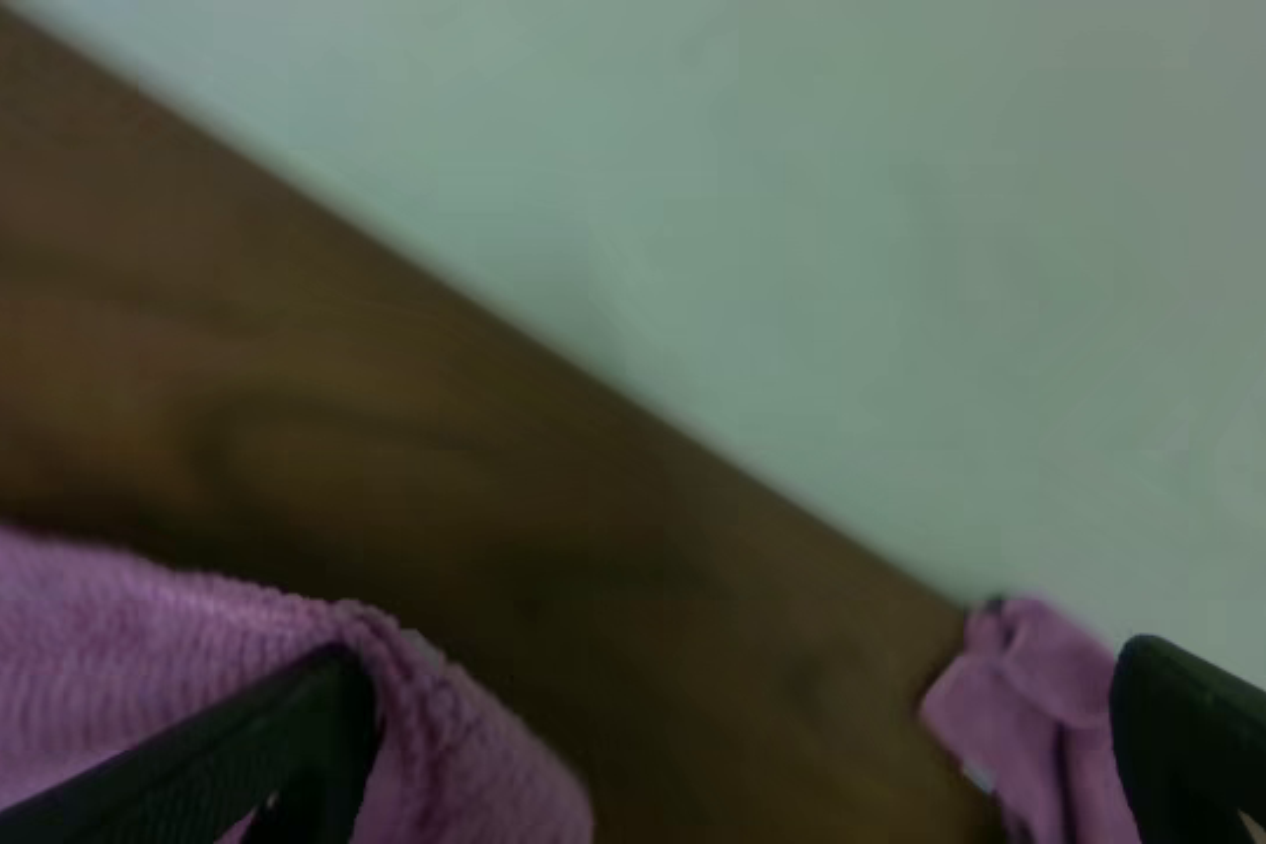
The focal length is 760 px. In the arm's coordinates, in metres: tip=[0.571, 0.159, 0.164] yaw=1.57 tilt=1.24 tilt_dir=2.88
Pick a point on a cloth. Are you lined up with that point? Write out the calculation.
Cloth: pixel (1016, 699)
Going straight down, the gripper lands: below the picture
Offset right in the picture: about 0.296 m
Offset up in the picture: about 0.116 m
Picture right, in the arm's axes = (cos(yaw), sin(yaw)) = (cos(1.57), sin(1.57)) = (0.001, 1.000)
Picture up, in the arm's axes = (-sin(yaw), cos(yaw)) = (-1.000, 0.001)
Move = offset right * picture right + offset up * picture up = 0.296 * (0.001, 1.000) + 0.116 * (-1.000, 0.001) = (-0.116, 0.296) m
Target = tip + move = (0.571, 0.159) + (-0.116, 0.296) = (0.455, 0.455) m
Distance to move = sqrt((-0.116)^2 + 0.296^2) = 0.318 m
Lined up (within 0.02 m)? 0.318 >= 0.02, so no
